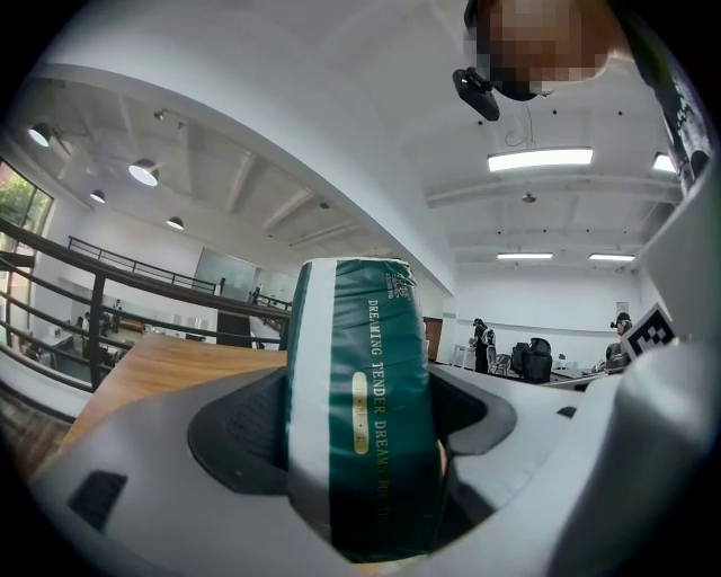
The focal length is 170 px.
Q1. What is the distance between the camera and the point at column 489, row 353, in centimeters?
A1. 312.4 centimeters

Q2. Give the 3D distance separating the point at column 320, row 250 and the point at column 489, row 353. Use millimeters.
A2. 6206 millimeters

